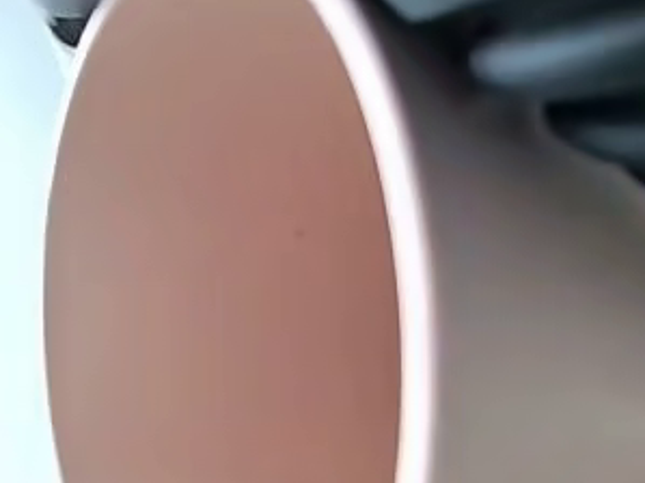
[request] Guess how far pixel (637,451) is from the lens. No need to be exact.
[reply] about 7 centimetres
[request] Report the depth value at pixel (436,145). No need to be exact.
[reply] about 6 centimetres
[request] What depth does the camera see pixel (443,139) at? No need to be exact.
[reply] about 6 centimetres
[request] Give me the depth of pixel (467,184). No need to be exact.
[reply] about 6 centimetres
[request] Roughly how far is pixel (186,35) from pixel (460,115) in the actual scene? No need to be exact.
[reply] about 5 centimetres
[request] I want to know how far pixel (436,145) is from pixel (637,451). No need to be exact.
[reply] about 4 centimetres
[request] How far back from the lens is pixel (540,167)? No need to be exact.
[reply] about 7 centimetres
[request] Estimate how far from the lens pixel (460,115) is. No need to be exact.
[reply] about 6 centimetres
